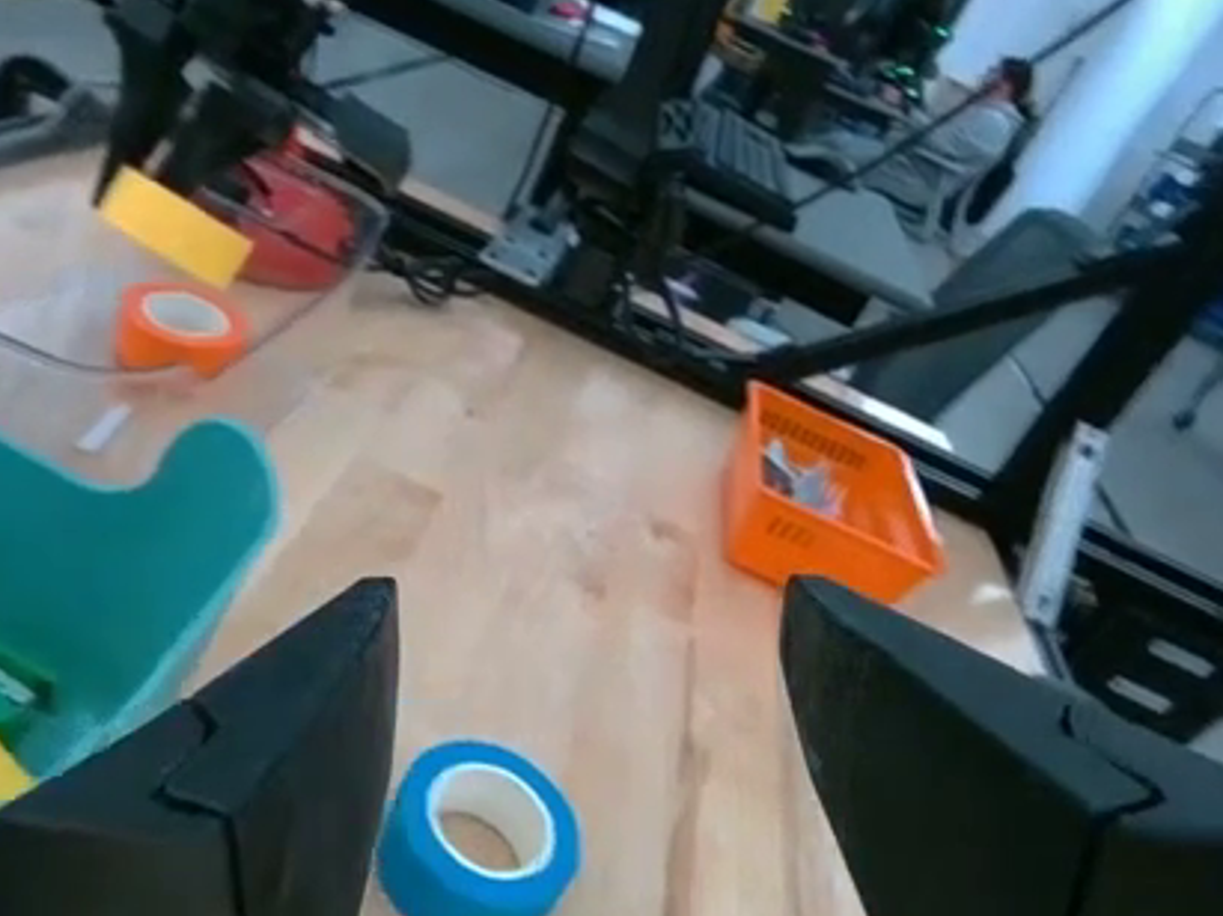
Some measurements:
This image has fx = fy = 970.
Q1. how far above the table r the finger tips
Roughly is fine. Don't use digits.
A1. eight inches

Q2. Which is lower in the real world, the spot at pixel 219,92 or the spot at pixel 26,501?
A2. the spot at pixel 26,501

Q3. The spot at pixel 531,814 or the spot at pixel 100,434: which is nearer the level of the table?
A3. the spot at pixel 100,434

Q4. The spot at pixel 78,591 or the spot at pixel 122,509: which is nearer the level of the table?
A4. the spot at pixel 78,591

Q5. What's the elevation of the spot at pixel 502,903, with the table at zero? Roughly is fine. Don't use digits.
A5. one inch

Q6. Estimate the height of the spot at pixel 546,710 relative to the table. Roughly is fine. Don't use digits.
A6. zero inches

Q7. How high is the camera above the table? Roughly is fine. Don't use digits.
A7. eleven inches

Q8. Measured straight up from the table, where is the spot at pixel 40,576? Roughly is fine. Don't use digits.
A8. two inches

